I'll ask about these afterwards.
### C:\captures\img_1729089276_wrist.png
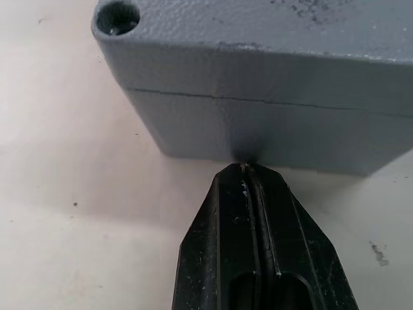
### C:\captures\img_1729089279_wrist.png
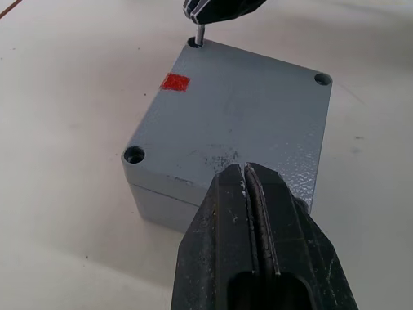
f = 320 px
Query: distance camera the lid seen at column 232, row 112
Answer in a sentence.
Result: From the look of it, the lid seen at column 232, row 112 is 129 mm from the camera.
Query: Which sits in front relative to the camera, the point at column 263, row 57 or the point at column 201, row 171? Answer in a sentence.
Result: The nearer to the camera, of the point at column 263, row 57 and the point at column 201, row 171, is the point at column 201, row 171.
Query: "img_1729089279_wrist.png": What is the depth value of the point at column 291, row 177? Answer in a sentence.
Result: Seen from the camera, the point at column 291, row 177 lies at a depth of 115 mm.
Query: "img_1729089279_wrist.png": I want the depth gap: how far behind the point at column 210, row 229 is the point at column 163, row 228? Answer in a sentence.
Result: The distance from the camera to the point at column 163, row 228 exceeds that to the point at column 210, row 229 by 92 mm.
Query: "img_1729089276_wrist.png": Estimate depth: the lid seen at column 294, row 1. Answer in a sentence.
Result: The camera depth at the lid seen at column 294, row 1 is 55 mm.
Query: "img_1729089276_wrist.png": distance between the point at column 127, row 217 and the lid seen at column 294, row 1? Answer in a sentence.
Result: The distance of the point at column 127, row 217 from the lid seen at column 294, row 1 is about 73 mm.
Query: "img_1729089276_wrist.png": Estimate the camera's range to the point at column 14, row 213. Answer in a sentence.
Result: The estimated depth of the point at column 14, row 213 from the camera is 101 mm.
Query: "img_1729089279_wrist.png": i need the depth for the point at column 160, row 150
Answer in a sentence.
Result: From where the picture was taken, the point at column 160, row 150 is about 119 mm away.
